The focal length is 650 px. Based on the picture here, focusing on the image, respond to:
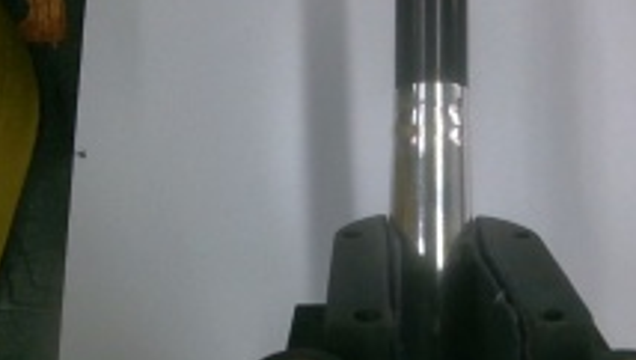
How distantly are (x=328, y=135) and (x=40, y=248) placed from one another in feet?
0.43

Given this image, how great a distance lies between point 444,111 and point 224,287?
99 millimetres

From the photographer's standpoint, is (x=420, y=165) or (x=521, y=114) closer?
(x=420, y=165)

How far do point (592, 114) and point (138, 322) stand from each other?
13.3 cm

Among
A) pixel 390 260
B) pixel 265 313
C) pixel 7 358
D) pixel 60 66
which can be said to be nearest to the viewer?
pixel 390 260

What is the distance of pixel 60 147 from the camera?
26.3 cm

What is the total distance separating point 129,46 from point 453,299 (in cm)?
13.3

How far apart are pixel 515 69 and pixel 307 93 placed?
5.8 cm

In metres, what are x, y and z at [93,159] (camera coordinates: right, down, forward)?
(-0.059, -0.005, 0.178)

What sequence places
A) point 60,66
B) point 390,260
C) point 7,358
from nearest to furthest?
1. point 390,260
2. point 7,358
3. point 60,66

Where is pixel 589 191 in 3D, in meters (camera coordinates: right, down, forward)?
(0.073, 0.003, 0.168)

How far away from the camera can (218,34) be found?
7.30 inches

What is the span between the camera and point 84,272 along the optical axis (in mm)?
171

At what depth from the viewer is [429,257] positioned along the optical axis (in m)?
0.09

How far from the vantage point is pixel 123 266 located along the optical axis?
0.17 meters

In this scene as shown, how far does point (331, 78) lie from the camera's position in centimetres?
18.0

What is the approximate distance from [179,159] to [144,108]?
0.02 m

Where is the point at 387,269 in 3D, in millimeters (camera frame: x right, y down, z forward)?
(9, 11, 80)

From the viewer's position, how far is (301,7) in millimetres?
186

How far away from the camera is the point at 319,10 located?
0.608 ft

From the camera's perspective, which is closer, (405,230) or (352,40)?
(405,230)

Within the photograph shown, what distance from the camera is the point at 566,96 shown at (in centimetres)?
17.4
